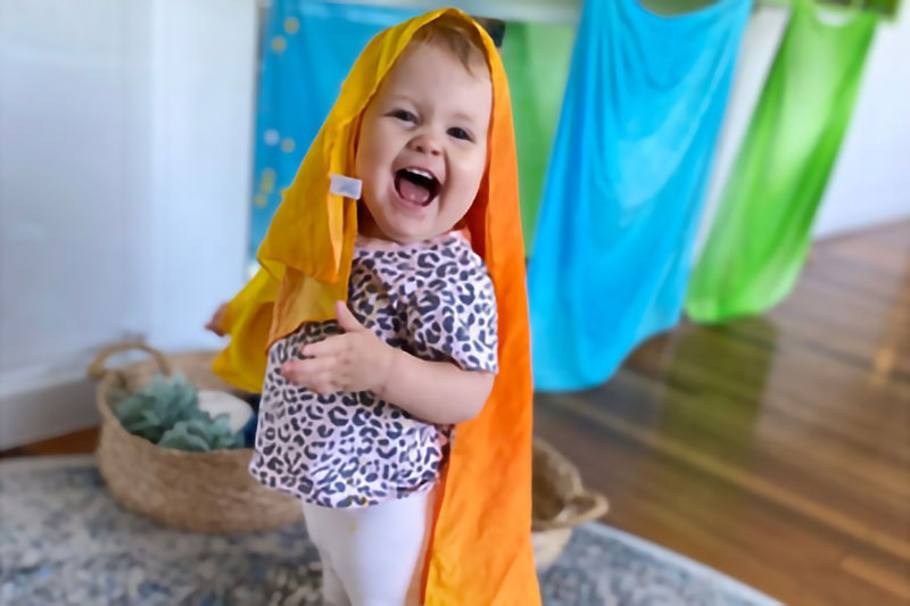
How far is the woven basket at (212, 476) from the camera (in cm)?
126.4
